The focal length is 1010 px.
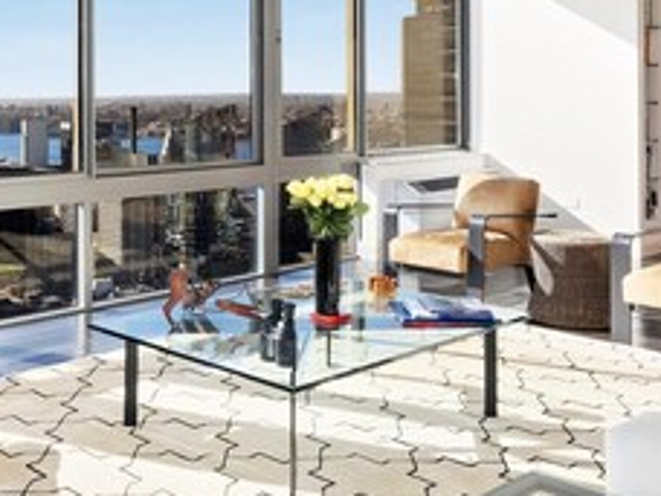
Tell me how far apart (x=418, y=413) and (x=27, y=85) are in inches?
112

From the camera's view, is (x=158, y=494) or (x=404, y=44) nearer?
(x=158, y=494)

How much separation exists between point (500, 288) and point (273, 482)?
351cm

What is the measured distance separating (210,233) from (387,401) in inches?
101

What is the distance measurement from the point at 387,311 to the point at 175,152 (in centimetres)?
250

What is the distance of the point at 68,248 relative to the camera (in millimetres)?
5787

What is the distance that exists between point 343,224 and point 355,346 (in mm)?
573

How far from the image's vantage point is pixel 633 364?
204 inches

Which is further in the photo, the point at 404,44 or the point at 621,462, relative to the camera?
the point at 404,44

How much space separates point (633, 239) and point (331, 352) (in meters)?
2.56

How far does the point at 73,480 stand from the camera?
3438mm

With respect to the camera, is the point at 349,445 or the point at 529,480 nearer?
the point at 529,480

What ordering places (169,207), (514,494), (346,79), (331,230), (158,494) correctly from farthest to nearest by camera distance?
1. (346,79)
2. (169,207)
3. (331,230)
4. (158,494)
5. (514,494)

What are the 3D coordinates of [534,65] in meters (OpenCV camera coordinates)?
(1.61, -1.46, 8.29)

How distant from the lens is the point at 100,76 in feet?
19.0

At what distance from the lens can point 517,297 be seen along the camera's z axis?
652 centimetres

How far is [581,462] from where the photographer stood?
3.75 meters

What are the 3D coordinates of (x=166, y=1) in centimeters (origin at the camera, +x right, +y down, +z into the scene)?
(-103, -155, 624)

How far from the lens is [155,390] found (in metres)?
4.55

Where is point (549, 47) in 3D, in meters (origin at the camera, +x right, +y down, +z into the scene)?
(1.70, -1.58, 8.19)

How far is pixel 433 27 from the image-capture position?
8471 mm

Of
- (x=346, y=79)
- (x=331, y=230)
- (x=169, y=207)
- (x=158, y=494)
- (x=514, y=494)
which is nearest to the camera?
(x=514, y=494)

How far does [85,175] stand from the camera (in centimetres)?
575
